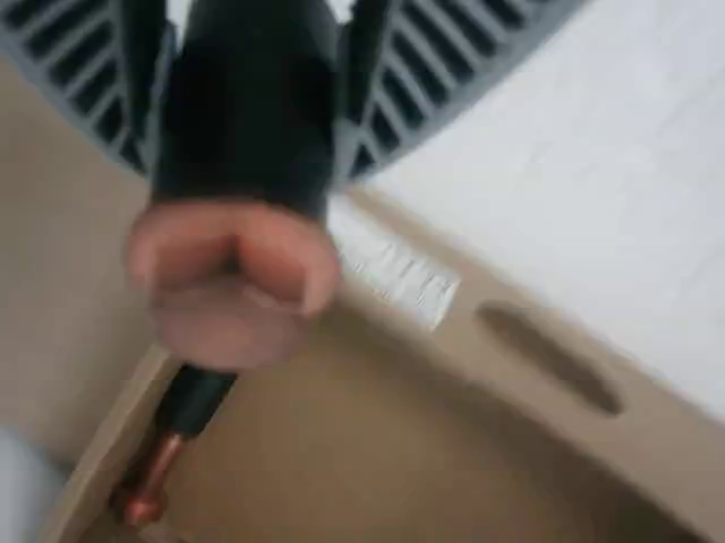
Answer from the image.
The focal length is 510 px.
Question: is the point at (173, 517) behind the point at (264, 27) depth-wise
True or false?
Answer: true

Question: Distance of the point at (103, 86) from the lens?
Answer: approx. 72 millimetres

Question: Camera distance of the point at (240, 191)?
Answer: approx. 65 millimetres

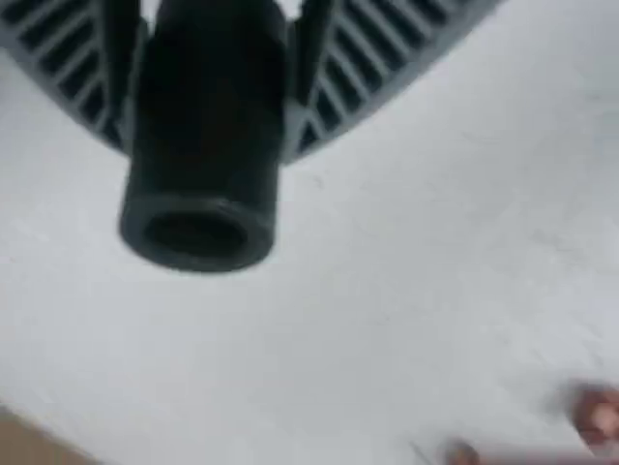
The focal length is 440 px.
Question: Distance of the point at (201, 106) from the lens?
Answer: approx. 78 millimetres

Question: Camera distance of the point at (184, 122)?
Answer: approx. 77 millimetres

